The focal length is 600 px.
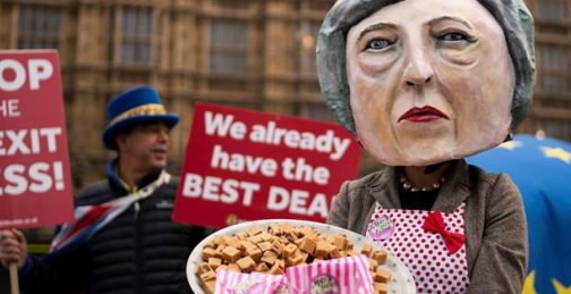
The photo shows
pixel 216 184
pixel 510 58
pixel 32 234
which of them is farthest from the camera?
pixel 32 234

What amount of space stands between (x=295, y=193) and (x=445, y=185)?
2640 mm

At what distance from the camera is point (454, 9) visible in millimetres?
1393

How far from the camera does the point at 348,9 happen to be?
4.89ft

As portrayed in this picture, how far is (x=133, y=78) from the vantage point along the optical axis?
1696 cm

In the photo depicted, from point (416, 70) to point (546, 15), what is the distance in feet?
70.4

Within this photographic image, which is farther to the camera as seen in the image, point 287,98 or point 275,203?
point 287,98

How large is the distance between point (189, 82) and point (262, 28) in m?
2.74

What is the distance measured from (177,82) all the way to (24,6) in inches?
191

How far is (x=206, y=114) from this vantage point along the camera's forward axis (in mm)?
4003

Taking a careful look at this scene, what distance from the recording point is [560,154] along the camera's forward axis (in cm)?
265

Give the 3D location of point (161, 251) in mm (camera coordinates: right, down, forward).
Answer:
(-592, 498, 2871)

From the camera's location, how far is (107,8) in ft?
55.9

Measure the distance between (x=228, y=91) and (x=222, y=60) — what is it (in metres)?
0.97

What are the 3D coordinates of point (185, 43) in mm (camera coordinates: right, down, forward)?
(-2920, -3004, 17436)

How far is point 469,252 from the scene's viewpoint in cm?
131

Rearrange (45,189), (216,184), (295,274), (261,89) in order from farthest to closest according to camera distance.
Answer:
1. (261,89)
2. (216,184)
3. (45,189)
4. (295,274)

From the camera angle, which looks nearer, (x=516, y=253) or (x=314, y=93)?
(x=516, y=253)

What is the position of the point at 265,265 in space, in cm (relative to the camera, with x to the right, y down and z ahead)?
(-4, 25, 127)

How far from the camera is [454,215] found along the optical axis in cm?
136

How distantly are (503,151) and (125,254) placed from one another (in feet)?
5.85

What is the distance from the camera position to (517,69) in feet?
4.78
